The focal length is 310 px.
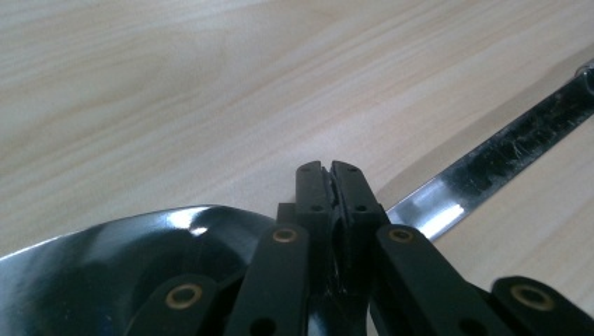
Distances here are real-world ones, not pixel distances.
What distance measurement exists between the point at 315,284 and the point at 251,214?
0.104 feet

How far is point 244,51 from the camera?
13.7cm

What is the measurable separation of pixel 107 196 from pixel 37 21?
8.9cm

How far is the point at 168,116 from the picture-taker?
0.400 feet

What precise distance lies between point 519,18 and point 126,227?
214 millimetres

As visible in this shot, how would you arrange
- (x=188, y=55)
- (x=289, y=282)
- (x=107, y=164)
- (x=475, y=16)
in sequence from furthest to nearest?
(x=475, y=16)
(x=188, y=55)
(x=107, y=164)
(x=289, y=282)

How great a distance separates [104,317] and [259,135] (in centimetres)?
7.8

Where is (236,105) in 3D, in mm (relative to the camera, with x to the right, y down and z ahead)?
(-26, -26, 127)

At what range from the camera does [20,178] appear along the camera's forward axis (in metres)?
0.107

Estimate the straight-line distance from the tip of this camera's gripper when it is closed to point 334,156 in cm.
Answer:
1.7

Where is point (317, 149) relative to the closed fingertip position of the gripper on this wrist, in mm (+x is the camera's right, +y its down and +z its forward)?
(-1, -15, 11)

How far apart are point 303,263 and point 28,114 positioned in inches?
4.89

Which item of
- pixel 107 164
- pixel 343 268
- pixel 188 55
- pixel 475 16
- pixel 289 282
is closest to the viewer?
pixel 289 282

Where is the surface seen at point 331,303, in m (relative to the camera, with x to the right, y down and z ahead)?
(0.009, 0.036, 0.080)

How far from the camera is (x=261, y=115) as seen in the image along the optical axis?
127 mm

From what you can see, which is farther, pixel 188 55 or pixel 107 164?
pixel 188 55

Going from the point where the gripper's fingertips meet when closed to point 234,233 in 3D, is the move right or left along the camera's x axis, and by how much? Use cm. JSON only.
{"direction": "left", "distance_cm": 2.8}

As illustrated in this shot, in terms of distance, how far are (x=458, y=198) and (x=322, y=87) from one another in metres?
0.071

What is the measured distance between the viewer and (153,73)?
128mm

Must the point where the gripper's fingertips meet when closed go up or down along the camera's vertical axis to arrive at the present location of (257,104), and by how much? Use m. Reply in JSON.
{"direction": "up", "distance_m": 0.034}

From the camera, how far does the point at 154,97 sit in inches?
4.88

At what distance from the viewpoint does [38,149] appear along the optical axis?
111mm

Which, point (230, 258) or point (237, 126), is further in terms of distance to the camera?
point (237, 126)

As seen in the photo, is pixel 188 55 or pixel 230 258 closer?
pixel 230 258

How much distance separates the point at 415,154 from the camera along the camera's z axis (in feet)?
0.421

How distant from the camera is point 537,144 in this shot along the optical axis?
0.415 ft

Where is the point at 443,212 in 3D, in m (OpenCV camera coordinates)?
(0.048, 0.014, 0.099)
